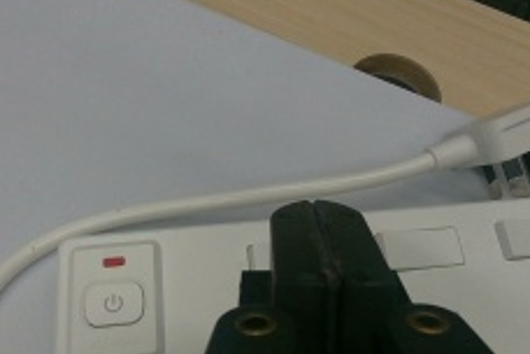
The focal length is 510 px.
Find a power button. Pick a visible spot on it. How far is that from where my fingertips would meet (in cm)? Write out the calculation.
Where the fingertips would meet: pixel (308, 243), depth ~ 11.2 cm
Power button: pixel (115, 299), depth ~ 15.7 cm
Forward = object depth - fingertip depth = 15.7 - 11.2 = 4.5 cm
Right of the fingertips ~ -5.7 cm
Down from the fingertips ~ 2.0 cm
Total distance = sqrt(forward**2 + right**2 + down**2) = sqrt(4.5**2 + (-5.7)**2 + 2.0**2) = 7.5 cm
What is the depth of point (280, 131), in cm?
21.9
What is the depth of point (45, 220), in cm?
19.6
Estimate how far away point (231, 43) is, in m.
0.236
